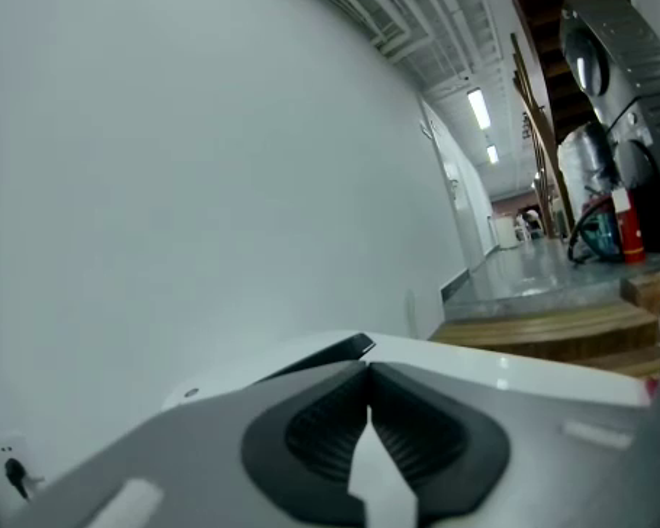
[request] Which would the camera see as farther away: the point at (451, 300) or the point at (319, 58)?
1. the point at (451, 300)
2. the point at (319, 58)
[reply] 1.
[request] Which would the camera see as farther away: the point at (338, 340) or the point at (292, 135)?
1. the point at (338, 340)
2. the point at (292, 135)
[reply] 2.
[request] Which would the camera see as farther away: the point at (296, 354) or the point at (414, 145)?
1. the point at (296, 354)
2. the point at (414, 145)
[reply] 2.
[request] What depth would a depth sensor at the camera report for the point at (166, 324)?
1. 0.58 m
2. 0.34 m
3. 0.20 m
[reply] 2.
